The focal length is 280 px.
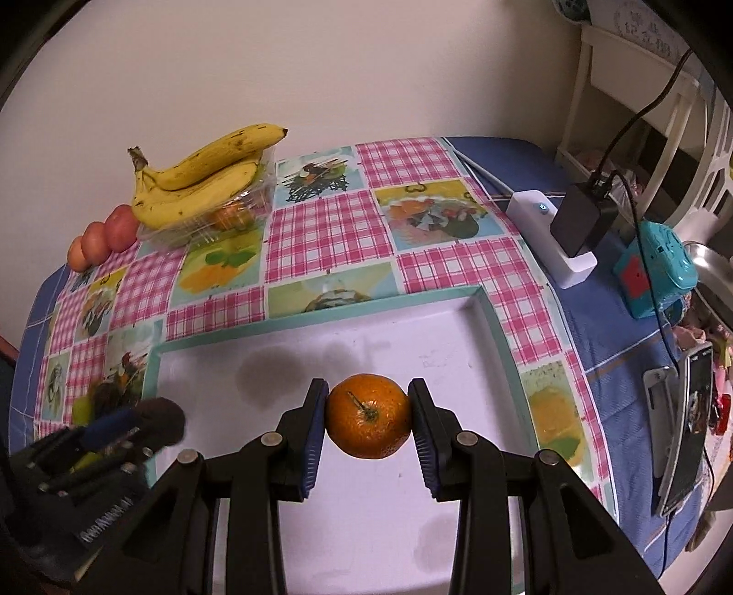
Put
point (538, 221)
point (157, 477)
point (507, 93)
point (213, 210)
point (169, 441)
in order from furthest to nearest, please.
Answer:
point (507, 93)
point (213, 210)
point (538, 221)
point (157, 477)
point (169, 441)

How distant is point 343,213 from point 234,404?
0.689 feet

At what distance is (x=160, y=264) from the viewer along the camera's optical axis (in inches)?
11.19

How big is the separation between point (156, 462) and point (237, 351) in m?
0.12

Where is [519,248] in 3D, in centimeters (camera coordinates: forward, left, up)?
(22.8, -14.3, 6.2)

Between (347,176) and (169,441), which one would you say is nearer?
(169,441)

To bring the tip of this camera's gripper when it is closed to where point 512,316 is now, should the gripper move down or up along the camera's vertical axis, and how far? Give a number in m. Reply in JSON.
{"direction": "up", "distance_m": 0.035}

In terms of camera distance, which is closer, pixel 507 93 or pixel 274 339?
pixel 274 339

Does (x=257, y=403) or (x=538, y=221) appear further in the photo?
(x=538, y=221)

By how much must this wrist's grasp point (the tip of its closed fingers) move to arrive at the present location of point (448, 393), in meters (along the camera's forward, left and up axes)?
(0.053, -0.056, -0.018)

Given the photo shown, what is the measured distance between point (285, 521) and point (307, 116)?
0.45m

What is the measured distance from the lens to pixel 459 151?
33.0cm

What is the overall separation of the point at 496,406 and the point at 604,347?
0.13 m

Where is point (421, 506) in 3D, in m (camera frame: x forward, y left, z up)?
(0.148, -0.036, -0.124)

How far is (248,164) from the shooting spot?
0.26m

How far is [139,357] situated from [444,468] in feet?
0.99

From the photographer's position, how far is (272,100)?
28.0 cm

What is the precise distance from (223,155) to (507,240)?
1.001 ft

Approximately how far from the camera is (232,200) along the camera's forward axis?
0.805ft

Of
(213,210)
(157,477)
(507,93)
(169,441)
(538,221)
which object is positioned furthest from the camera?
(507,93)

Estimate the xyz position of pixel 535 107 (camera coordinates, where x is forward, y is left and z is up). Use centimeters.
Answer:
(30.8, -28.5, 34.7)

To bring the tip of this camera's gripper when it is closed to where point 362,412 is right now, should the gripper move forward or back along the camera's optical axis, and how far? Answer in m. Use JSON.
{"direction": "back", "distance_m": 0.035}

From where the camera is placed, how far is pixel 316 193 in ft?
1.01

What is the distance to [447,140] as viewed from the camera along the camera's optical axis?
34.8 centimetres

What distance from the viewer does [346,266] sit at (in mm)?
237

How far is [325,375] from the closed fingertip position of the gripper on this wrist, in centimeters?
7.5

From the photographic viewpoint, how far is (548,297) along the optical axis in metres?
0.21
